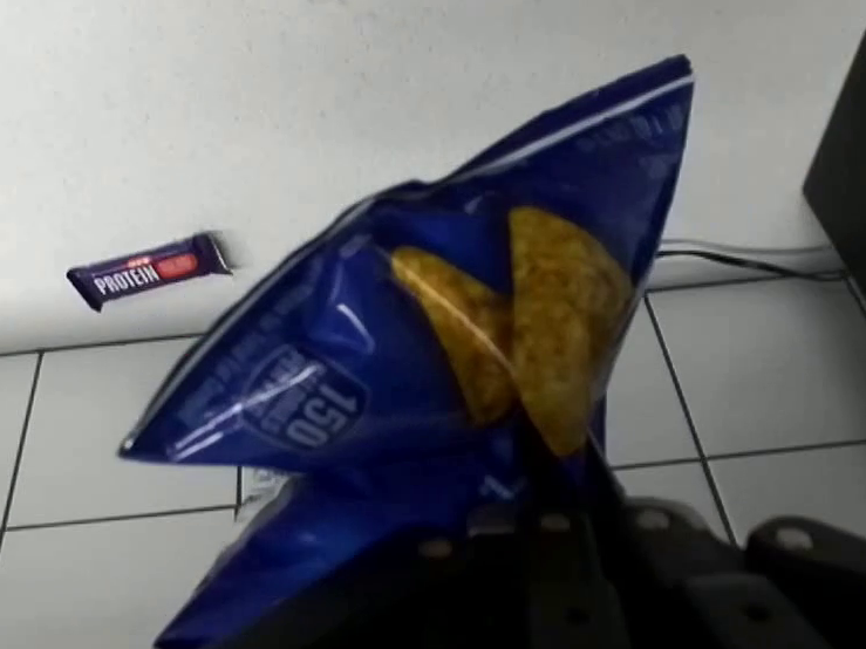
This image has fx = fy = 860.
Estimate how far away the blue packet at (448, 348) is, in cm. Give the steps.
Actual size: about 4.8 cm
Edge pixels: (375, 195), (491, 438)
Size in the image = sqrt((491 - 375)^2 + (438 - 195)^2) = 269 px
Depth = focal length * actual size / size in the image = 860 * 4.8 / 269 = 15.3 cm
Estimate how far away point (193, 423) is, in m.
0.14
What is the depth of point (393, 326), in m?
0.14
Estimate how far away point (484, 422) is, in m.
0.15
